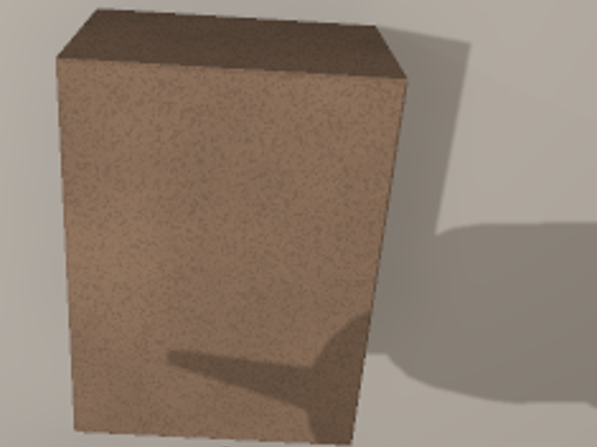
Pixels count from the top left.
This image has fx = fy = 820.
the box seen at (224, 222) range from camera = 19.2 cm
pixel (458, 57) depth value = 23.5 cm
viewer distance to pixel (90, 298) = 19.9 cm
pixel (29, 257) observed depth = 25.5 cm
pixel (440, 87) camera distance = 23.9 cm
